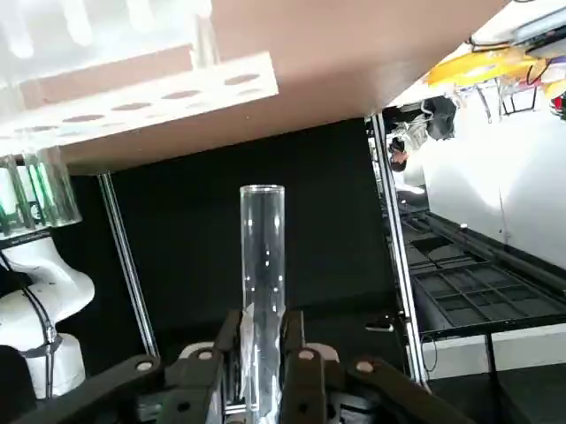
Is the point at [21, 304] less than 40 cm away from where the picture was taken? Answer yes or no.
no

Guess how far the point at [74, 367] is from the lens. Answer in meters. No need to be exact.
0.85 m

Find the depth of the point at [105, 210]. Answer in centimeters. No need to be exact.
145 cm

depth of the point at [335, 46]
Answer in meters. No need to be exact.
0.45 m

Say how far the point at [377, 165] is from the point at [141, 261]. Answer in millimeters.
1079 mm

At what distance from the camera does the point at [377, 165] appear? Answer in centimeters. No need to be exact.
138 cm

